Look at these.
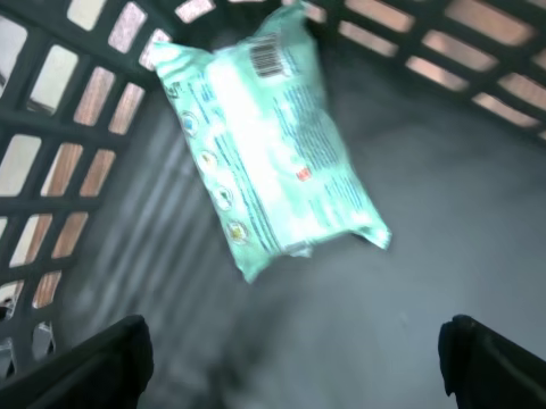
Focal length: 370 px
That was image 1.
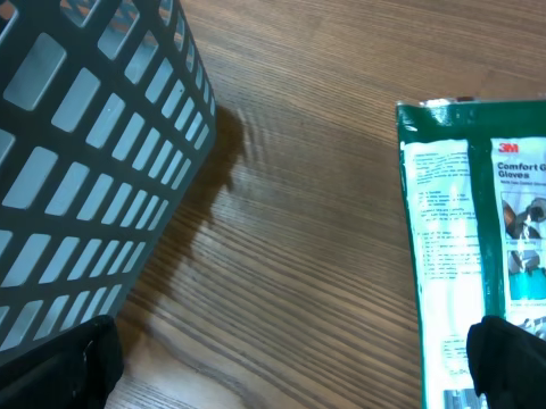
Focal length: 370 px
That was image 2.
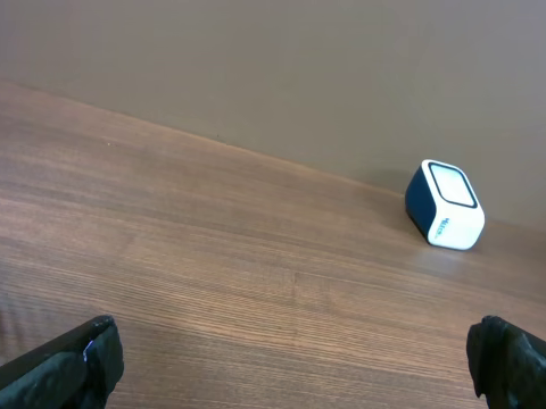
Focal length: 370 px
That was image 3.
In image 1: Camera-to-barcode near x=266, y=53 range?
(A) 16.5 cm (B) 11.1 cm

(A)

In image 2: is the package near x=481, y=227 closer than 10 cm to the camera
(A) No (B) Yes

(A)

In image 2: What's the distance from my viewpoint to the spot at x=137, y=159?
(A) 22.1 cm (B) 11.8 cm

(A)

